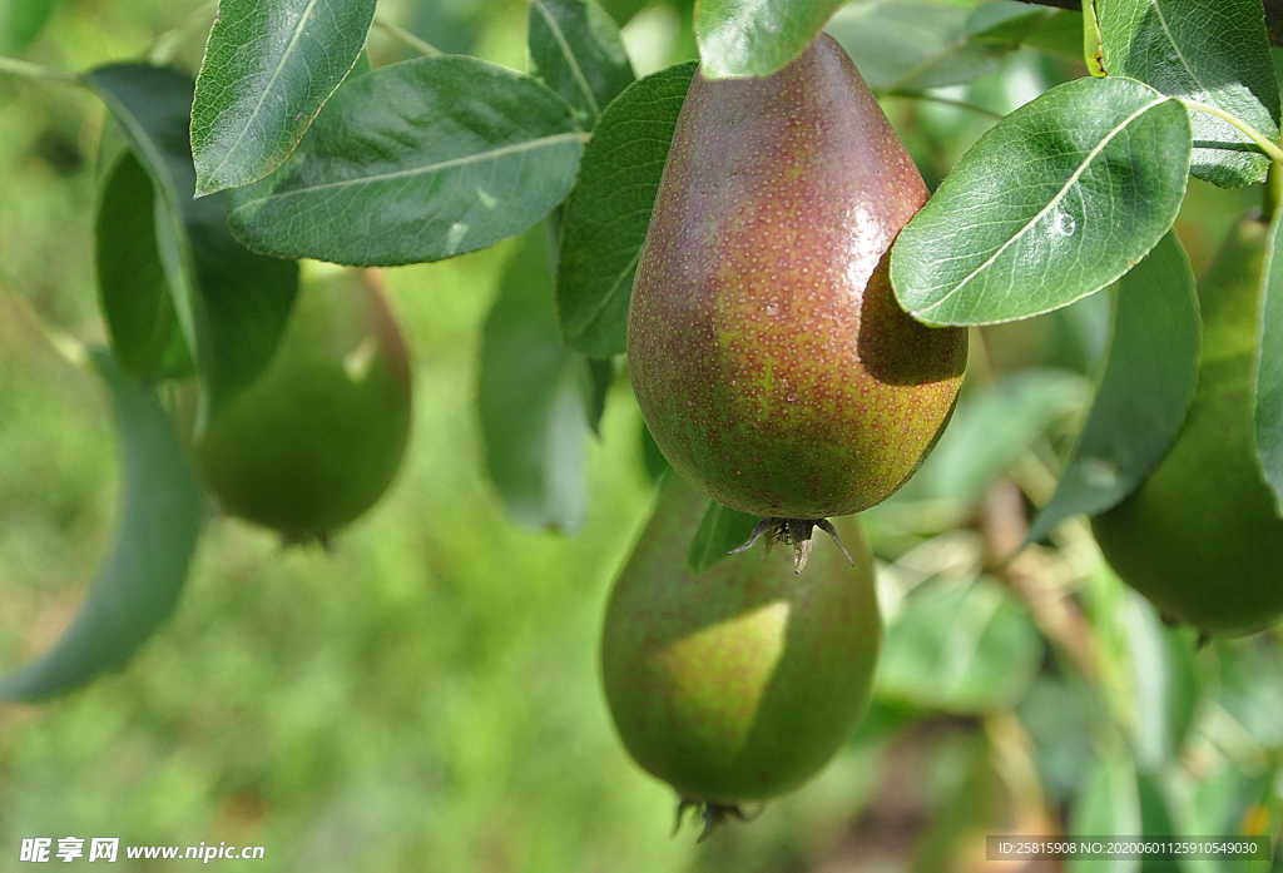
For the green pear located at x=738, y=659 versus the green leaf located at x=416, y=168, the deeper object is the green pear.
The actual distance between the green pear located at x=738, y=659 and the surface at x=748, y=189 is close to 15.6cm.
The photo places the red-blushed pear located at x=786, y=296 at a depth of 35.5cm.
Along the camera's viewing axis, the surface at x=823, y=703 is 49.0cm out.
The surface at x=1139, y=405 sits 45.7cm from the camera.
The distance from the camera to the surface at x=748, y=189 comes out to 36.2cm.
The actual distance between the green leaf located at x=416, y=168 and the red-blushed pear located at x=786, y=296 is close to 10.0cm.
